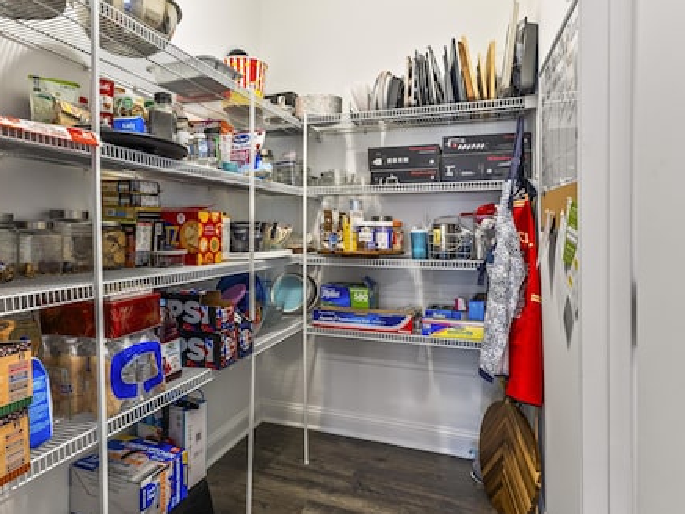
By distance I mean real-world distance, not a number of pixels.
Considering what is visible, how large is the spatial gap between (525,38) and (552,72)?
1.53 feet

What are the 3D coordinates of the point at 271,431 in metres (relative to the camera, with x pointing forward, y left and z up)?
(2.65, 0.45, -1.06)

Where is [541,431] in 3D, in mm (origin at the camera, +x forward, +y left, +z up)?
(1895, -795, -703)

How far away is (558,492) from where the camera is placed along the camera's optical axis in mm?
1558

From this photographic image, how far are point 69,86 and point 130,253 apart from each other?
21.8 inches

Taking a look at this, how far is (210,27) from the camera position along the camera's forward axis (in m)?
2.16

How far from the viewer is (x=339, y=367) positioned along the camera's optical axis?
2.67m

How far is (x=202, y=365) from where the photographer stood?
1.59 m

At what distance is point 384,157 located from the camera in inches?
89.9

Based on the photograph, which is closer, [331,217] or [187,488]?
[187,488]

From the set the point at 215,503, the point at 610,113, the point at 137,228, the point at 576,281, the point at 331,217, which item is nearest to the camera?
the point at 610,113

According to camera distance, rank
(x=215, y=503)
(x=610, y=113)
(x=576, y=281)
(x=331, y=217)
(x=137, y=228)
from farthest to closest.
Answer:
(x=331, y=217)
(x=215, y=503)
(x=137, y=228)
(x=576, y=281)
(x=610, y=113)

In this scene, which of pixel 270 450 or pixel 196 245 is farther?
pixel 270 450

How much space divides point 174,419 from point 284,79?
207 centimetres

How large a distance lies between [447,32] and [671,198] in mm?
2222

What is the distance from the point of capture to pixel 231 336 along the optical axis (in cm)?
167

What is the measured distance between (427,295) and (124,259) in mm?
1647

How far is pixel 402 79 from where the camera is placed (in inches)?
87.7

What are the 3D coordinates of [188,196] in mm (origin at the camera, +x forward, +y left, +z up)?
(2042, 775, 305)

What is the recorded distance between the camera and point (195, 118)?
6.96 ft

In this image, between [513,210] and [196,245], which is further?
[513,210]

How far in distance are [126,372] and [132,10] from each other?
1.09 metres

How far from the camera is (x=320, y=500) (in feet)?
6.57
